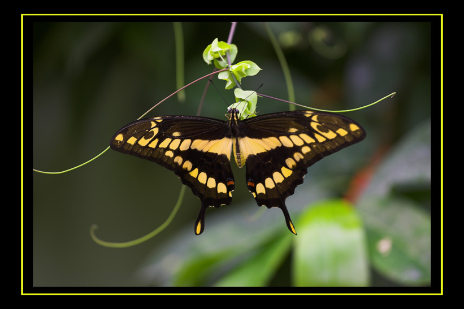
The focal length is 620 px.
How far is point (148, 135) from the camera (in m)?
0.297
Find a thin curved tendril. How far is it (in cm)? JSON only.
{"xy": [139, 118], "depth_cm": 27.7}
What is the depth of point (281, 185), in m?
0.305
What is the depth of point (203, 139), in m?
0.307
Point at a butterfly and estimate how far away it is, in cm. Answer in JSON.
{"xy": [250, 146], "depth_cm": 30.6}
